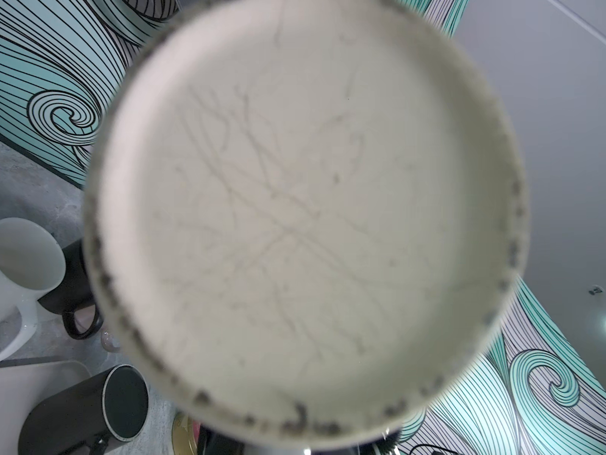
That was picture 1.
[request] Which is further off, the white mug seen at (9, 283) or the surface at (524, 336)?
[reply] surface at (524, 336)
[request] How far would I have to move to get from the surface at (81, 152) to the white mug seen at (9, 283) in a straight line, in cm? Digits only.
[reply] 36.1
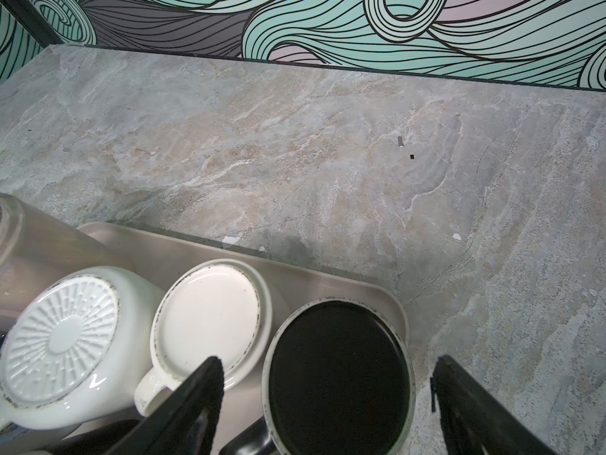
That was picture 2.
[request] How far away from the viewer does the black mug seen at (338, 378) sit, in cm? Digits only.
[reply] 13.2
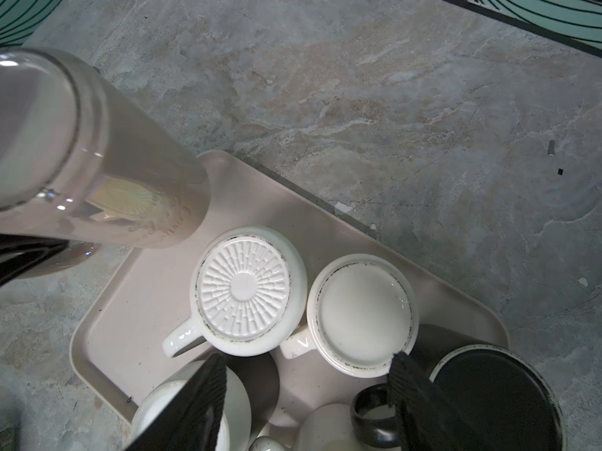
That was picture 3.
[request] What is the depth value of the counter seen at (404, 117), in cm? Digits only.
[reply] 30.5
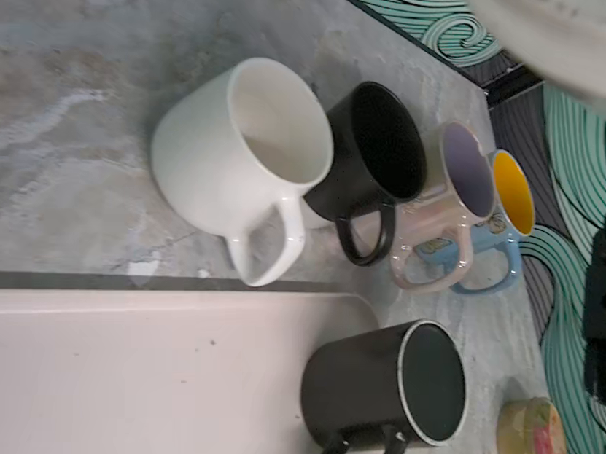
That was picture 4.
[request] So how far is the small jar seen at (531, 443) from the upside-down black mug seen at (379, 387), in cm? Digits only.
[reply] 29.2
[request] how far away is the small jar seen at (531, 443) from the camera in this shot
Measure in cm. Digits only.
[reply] 49.1
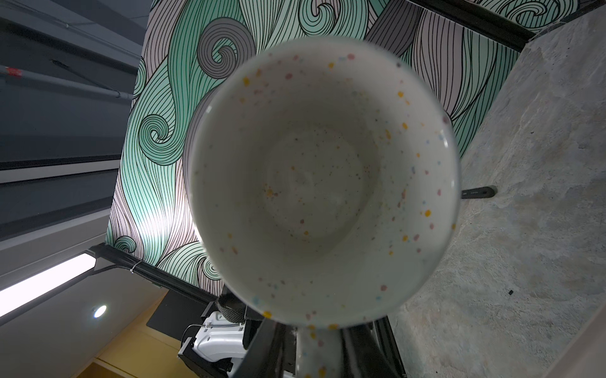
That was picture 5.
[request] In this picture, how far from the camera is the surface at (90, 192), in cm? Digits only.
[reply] 209.7
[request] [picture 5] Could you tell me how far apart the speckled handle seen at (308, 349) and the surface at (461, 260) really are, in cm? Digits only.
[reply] 45.7
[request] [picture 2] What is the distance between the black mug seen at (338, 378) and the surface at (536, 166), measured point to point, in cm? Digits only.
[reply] 32.9
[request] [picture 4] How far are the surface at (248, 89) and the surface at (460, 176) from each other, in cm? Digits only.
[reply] 21.2
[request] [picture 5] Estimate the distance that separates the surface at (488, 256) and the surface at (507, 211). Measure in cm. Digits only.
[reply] 8.1
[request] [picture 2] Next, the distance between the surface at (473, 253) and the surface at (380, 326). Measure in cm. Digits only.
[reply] 17.2
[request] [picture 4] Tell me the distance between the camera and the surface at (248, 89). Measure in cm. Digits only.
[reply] 33.3
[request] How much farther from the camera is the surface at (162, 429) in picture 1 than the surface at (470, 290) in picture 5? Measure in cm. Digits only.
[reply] 7.2
